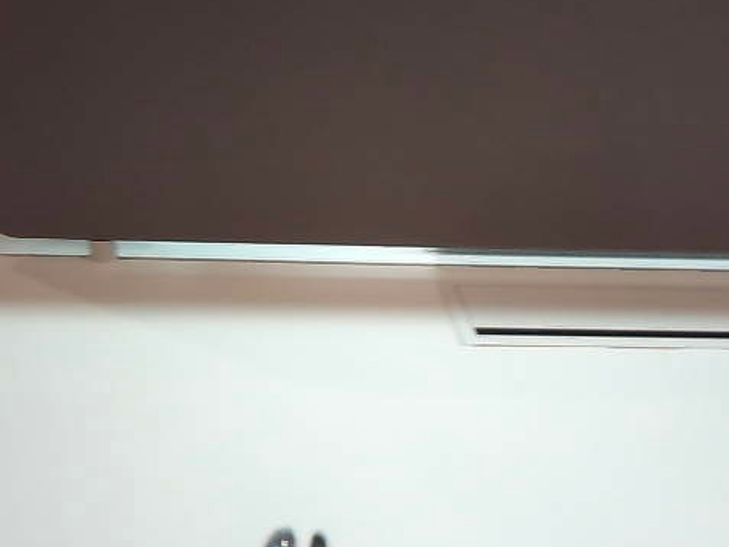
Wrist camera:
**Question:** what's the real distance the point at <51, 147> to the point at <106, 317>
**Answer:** 6.3 in

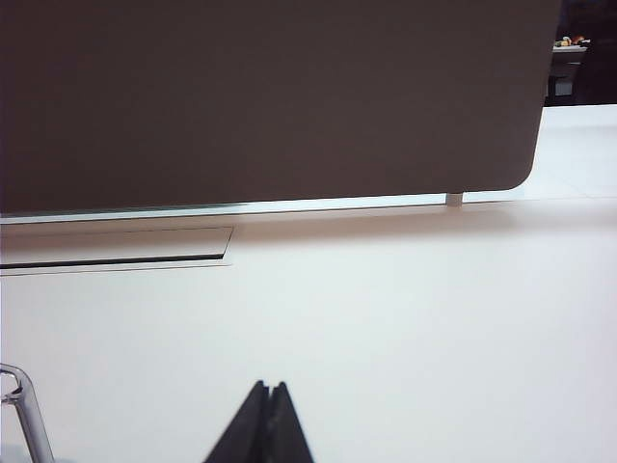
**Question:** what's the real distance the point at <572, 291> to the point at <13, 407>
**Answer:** 19.5 in

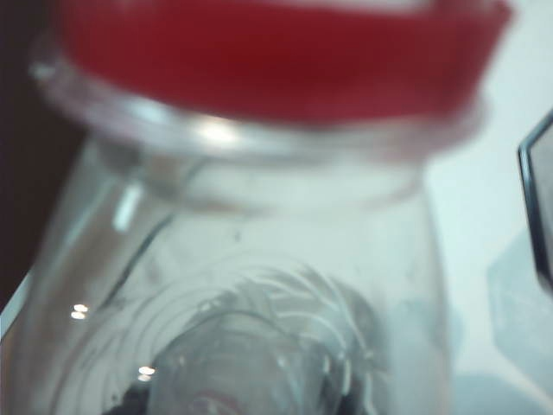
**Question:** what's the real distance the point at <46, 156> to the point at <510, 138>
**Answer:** 15.9 in

